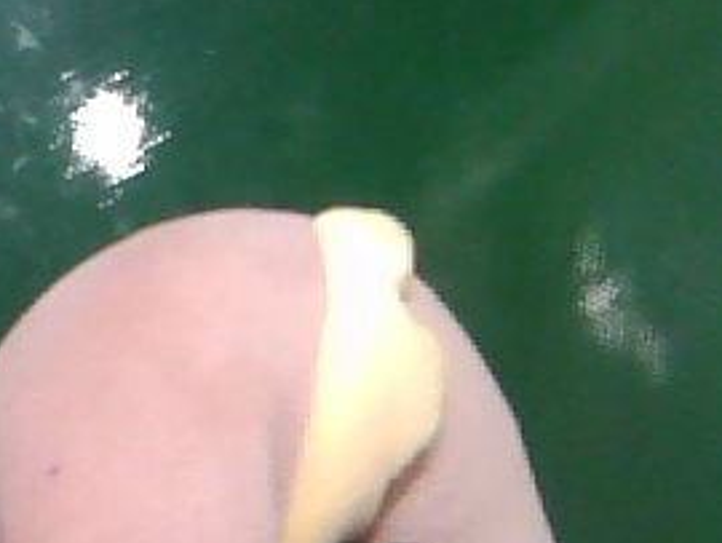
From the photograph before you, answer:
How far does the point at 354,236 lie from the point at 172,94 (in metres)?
0.067

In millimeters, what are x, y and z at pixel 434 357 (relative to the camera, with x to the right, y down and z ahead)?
(7, 8, 122)

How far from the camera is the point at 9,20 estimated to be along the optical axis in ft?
0.585

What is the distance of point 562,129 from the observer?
197 millimetres

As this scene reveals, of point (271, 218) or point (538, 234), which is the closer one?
point (271, 218)

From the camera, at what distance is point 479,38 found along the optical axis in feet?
0.648

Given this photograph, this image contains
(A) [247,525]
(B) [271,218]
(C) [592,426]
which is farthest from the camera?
(C) [592,426]

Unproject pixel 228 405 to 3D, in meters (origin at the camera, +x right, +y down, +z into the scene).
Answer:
(-0.011, 0.011, 0.107)

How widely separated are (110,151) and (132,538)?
8.7 cm

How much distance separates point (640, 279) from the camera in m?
0.193

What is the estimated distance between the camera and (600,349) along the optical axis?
0.189 meters

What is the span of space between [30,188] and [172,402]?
7.5cm

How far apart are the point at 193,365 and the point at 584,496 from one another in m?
0.089

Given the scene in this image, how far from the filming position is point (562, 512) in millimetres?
181

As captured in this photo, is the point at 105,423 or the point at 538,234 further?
the point at 538,234

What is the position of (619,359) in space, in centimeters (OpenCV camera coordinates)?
(3.5, 1.2, 18.9)

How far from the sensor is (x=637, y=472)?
7.31 inches

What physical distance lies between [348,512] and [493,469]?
25 mm

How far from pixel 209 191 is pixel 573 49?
0.059 metres

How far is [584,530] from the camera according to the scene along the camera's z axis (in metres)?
0.181

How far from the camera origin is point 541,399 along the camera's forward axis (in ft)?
0.607

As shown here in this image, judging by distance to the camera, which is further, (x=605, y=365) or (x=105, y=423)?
(x=605, y=365)

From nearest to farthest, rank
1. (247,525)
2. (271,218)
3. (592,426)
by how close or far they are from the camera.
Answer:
1. (247,525)
2. (271,218)
3. (592,426)
